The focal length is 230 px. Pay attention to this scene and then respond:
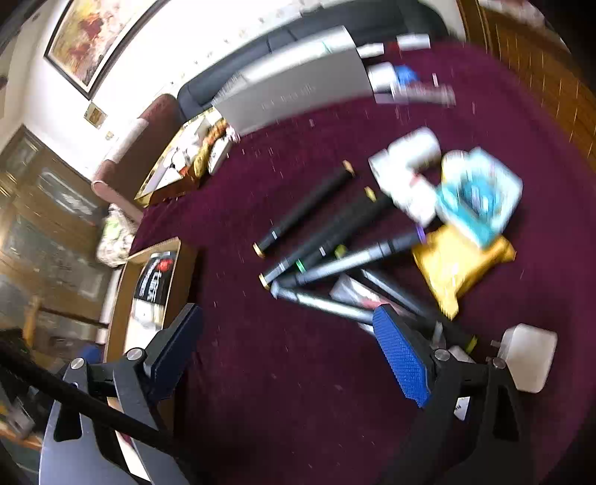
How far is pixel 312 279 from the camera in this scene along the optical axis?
208 mm

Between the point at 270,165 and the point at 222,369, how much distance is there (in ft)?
0.959

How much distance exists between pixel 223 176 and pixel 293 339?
319 mm

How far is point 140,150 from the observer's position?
1184 mm

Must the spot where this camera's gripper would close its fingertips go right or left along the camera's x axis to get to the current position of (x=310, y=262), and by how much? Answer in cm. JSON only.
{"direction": "right", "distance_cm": 2.2}

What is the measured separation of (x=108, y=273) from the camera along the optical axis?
2.366m

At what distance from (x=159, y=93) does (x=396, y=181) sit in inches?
80.05

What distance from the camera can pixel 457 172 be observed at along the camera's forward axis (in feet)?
0.482

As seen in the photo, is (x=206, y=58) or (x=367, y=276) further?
(x=206, y=58)

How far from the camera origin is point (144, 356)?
0.067 metres

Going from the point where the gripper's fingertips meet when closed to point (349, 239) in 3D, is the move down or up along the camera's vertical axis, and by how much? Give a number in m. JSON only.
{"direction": "up", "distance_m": 0.042}

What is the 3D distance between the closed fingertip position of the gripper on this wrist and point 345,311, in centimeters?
7.2

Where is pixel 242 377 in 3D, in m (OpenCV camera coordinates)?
(-0.045, 0.137, 0.208)

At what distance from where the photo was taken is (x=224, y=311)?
260 millimetres

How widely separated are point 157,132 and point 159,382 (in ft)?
5.652

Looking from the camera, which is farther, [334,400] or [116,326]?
[116,326]

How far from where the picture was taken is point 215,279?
0.957ft

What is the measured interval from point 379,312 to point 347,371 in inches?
3.71

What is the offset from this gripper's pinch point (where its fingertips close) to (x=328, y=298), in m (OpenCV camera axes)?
(0.035, 0.010, 0.064)

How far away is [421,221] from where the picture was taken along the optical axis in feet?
0.558

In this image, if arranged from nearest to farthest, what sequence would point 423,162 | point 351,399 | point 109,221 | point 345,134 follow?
1. point 351,399
2. point 423,162
3. point 345,134
4. point 109,221

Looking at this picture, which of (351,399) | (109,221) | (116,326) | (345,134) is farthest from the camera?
(109,221)

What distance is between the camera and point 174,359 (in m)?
0.077

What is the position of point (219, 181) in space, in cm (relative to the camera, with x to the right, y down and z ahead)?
(-12.4, -11.9, 40.4)

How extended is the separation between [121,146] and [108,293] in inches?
85.31

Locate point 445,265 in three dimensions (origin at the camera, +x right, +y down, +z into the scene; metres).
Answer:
(0.124, 0.016, 0.148)

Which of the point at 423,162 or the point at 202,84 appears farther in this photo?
the point at 202,84
